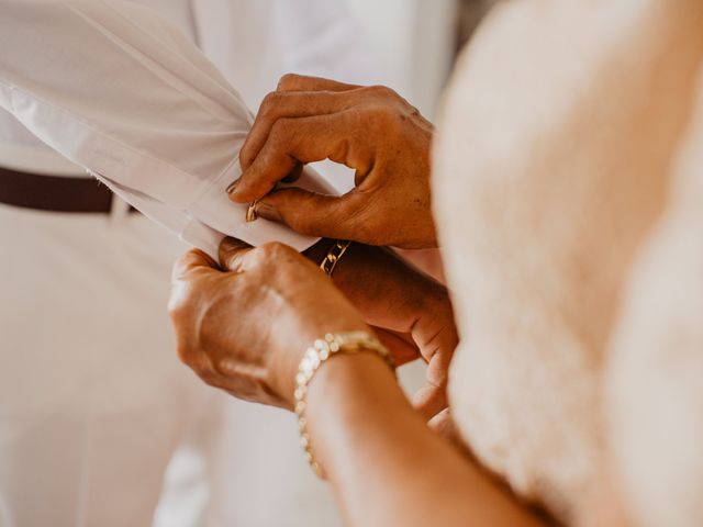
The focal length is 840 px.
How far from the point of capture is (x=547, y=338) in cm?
41

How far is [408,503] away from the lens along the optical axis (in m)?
0.40

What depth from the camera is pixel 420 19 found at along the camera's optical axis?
2.17 metres

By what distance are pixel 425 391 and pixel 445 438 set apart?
312 millimetres

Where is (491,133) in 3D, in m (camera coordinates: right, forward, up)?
(0.07, 0.43, 0.07)

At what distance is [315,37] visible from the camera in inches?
42.0

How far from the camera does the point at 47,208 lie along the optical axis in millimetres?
900

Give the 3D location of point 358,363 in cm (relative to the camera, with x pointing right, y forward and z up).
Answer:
(0, 47, -6)

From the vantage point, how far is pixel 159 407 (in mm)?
1020

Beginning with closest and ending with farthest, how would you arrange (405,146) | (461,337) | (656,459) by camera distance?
(656,459) → (461,337) → (405,146)

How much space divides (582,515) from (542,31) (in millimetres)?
237

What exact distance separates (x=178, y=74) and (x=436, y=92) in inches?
64.5

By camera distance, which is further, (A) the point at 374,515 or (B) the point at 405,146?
(B) the point at 405,146

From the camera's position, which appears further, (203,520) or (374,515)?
(203,520)

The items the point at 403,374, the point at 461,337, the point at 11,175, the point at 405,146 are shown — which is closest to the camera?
the point at 461,337

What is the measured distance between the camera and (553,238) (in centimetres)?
40

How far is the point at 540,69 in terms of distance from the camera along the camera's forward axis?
41cm

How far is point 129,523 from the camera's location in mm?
1025

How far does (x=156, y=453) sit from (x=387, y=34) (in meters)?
1.33

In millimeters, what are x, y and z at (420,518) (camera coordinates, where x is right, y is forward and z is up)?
(33, 398, -121)

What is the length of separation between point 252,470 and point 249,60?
742mm

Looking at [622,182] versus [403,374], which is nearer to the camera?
[622,182]

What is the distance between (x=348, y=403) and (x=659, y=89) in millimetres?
221
